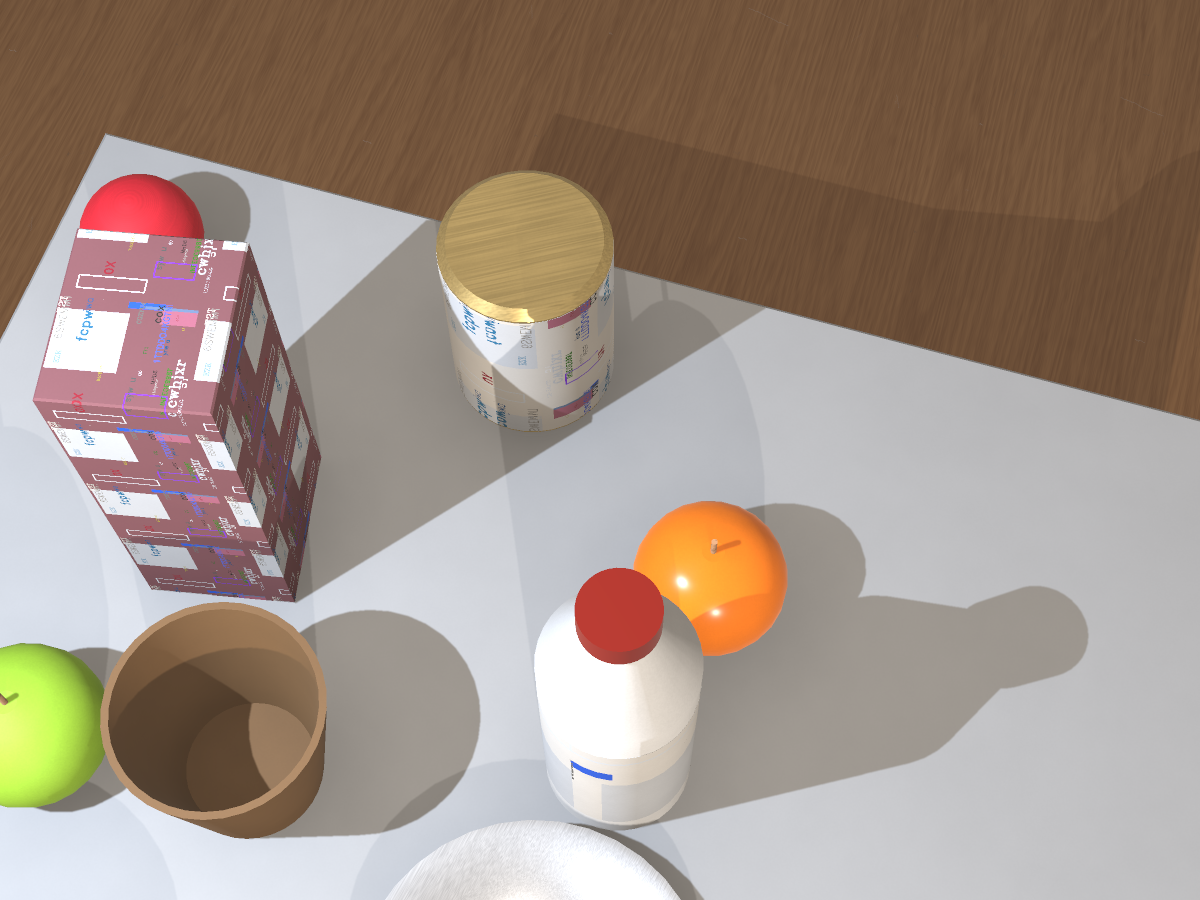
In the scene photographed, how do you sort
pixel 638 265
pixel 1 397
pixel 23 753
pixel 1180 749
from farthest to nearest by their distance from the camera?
pixel 638 265, pixel 1 397, pixel 1180 749, pixel 23 753

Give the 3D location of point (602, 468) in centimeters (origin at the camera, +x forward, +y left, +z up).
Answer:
(83.6, -0.1, -0.8)

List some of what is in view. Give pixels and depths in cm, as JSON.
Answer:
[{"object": "cup", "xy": [219, 719], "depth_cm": 78.2}, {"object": "box", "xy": [182, 412], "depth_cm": 64.2}]

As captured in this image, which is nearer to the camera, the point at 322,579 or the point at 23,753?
the point at 23,753

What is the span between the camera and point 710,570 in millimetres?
750

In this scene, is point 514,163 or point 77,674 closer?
point 77,674

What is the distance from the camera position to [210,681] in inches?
29.97

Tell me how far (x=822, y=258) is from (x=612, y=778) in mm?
1009

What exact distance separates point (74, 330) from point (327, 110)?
1090mm

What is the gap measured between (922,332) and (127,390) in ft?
3.480

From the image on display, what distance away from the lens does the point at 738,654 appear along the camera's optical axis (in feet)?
2.615

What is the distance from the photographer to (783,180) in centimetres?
167.2

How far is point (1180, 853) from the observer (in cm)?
75.9

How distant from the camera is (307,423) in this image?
0.802 meters

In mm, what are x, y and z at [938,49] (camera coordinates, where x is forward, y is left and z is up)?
(1734, -320, 378)

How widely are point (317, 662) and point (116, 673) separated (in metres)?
0.077

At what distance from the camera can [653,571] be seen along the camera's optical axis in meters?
0.759

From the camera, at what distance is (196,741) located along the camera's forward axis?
2.552ft
